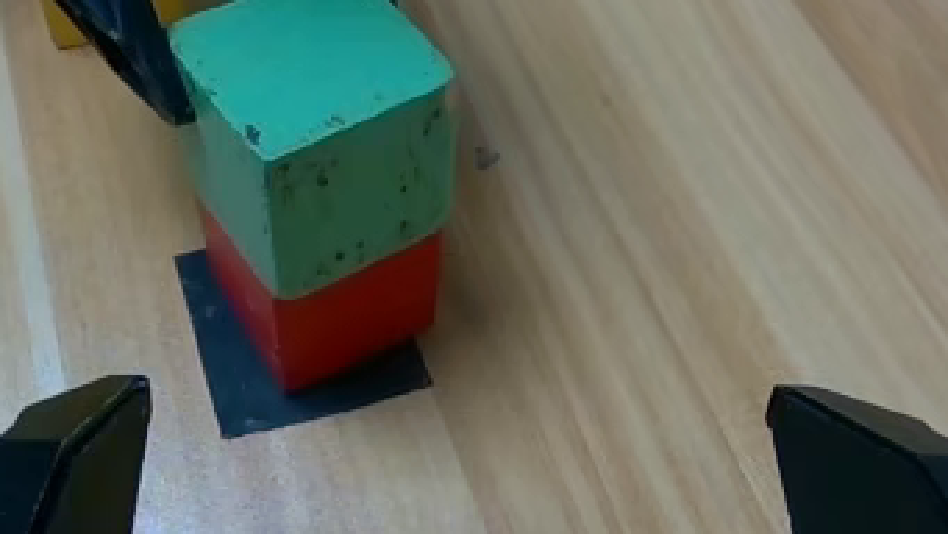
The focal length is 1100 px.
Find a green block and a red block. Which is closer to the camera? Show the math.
Green block: at (323, 137), depth ≈ 19.0 cm
Red block: at (323, 332), depth ≈ 23.6 cm
Comparison: 19.0 < 23.6
Closer to the camera: green block
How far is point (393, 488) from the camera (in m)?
0.238
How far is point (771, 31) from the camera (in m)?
0.309
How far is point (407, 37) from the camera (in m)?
0.203
